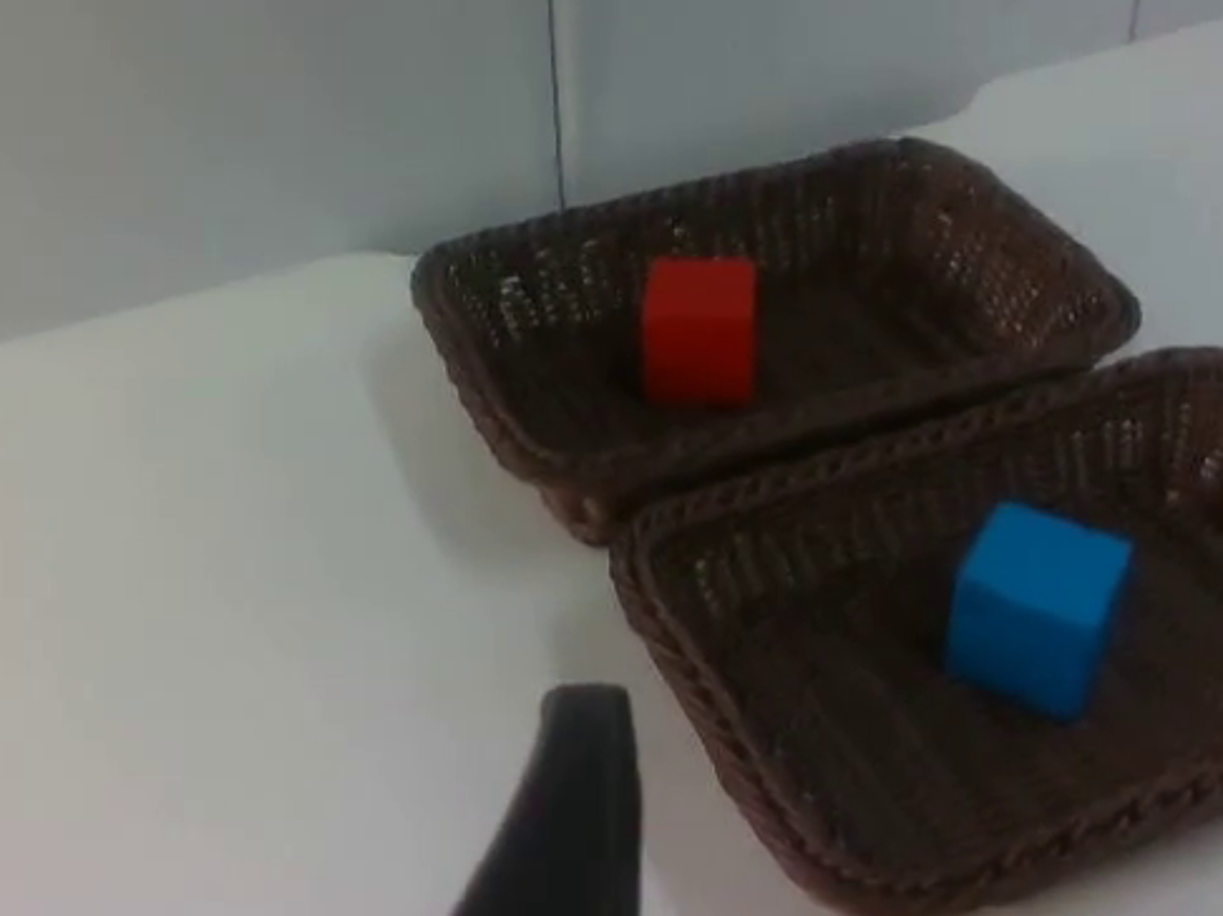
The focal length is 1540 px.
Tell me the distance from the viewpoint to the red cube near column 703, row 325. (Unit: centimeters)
68.2 cm.

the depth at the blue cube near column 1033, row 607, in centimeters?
54.4 cm.

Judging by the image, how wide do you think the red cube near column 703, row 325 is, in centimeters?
5.2 cm.

